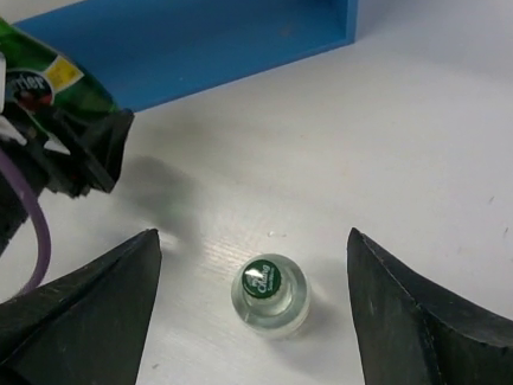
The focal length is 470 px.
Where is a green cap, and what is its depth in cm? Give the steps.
Location: (262, 277)
Edge pixels: (242, 278), (281, 278)
Size in the image = 281 - 242 = 39 px
True size ≈ 2.7 cm
Distance = focal length × true size / size in the image = 470 × 2.7 / 39 = 32.5 cm
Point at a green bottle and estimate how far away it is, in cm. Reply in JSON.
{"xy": [43, 78], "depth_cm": 35.0}
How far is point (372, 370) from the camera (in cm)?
11.2
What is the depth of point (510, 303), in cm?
44.8
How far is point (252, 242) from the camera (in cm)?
50.2
